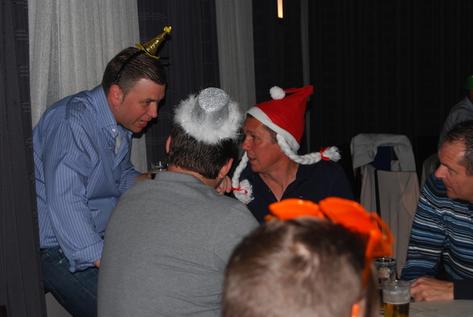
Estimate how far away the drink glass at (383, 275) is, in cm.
296.3
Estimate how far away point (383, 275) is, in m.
2.933
